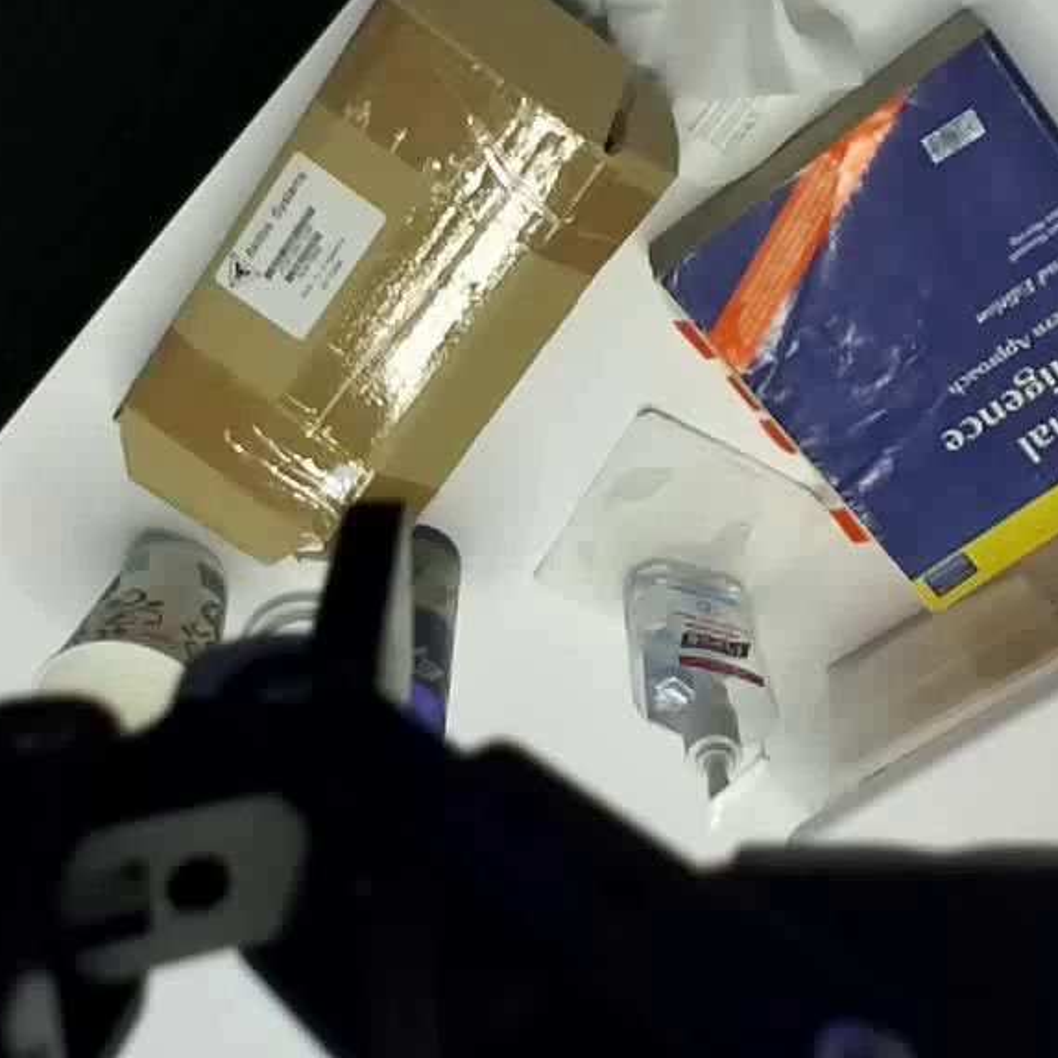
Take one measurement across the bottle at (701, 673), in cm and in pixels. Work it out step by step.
Actual span: about 6.9 cm
Edge pixels: (634, 690), (761, 659)
Span in pixels = sqrt((761 - 634)^2 + (690 - 659)^2) = 131 px
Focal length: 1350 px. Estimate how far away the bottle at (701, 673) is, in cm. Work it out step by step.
Distance = focal length * actual span / span in pixels = 1350 * 6.9 / 131 = 71.1 cm
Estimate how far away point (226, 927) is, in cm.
11.6
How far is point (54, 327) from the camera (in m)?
1.545
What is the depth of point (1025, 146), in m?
0.605
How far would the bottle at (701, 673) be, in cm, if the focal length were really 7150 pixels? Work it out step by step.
Distance = focal length * actual span / span in pixels = 7150 * 6.9 / 131 = 376.6 cm
